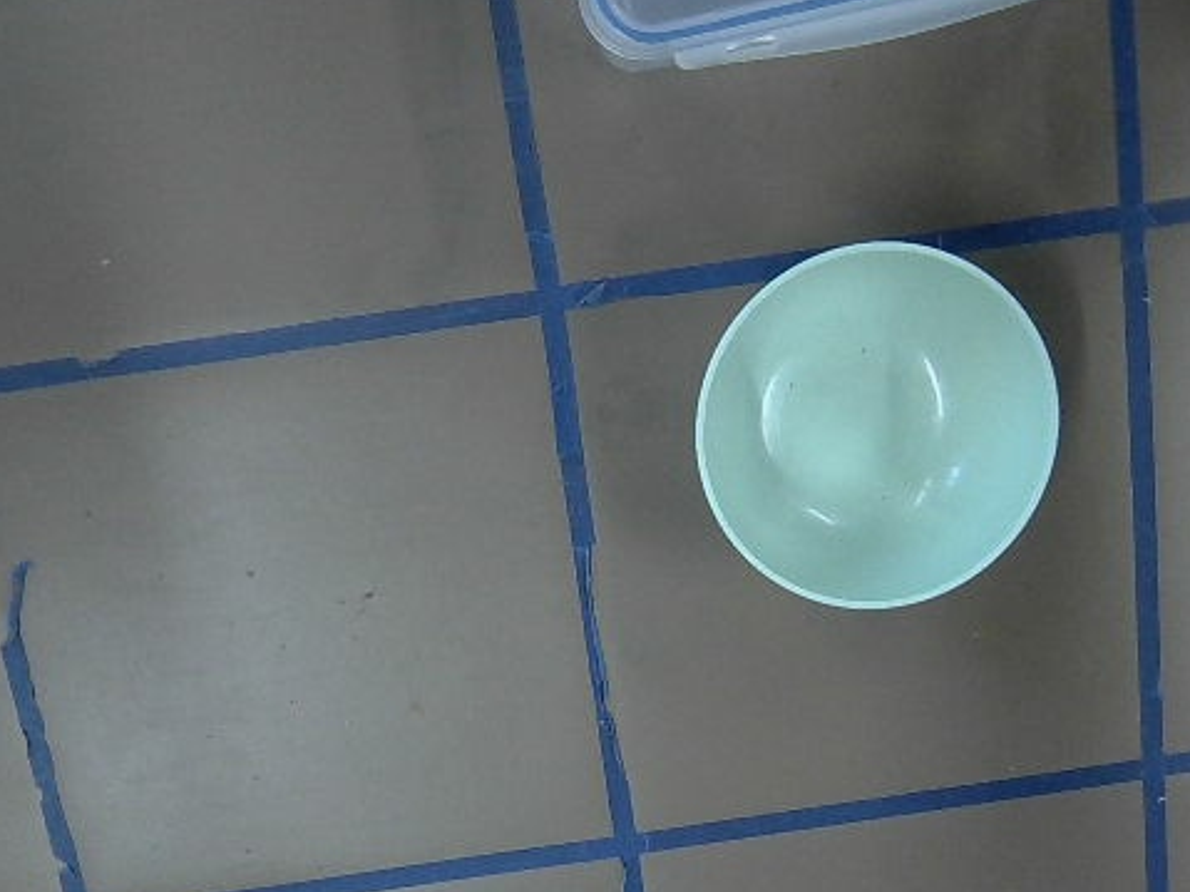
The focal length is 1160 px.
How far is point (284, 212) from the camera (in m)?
0.459
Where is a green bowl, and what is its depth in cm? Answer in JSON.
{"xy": [880, 401], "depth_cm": 48.0}
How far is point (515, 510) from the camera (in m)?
0.488
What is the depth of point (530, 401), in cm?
47.8
